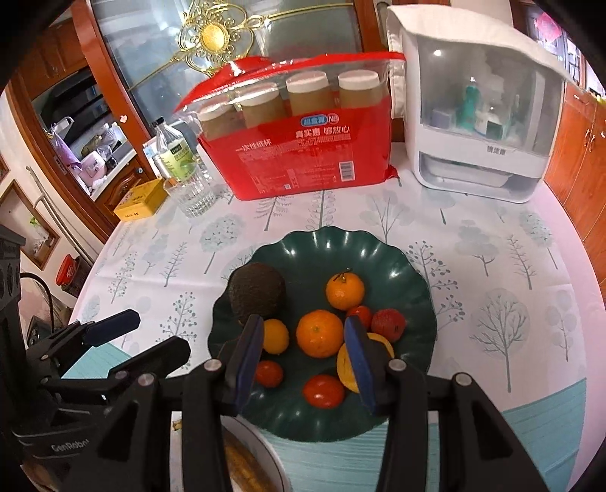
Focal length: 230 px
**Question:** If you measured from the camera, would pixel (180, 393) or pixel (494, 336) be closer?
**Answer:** pixel (180, 393)

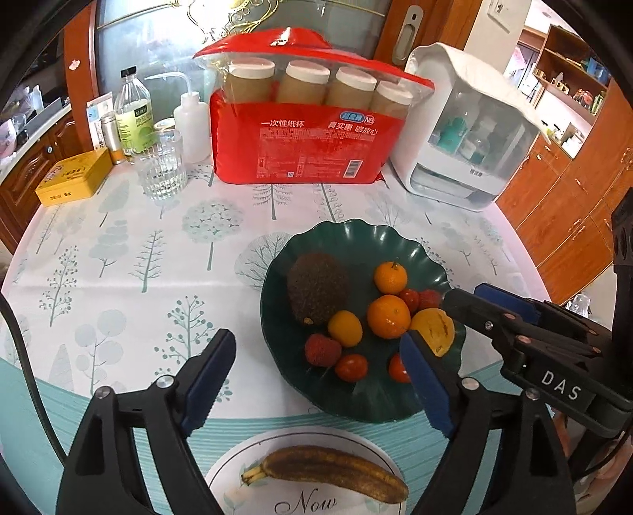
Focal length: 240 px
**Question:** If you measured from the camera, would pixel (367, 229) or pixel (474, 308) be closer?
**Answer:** pixel (474, 308)

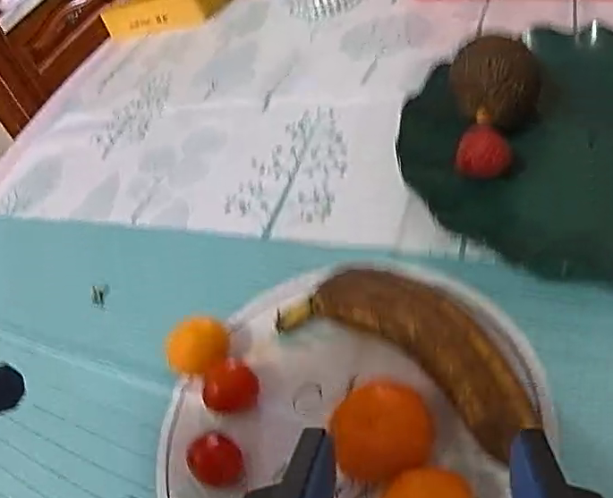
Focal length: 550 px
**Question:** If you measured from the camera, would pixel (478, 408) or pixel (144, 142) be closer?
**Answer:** pixel (478, 408)

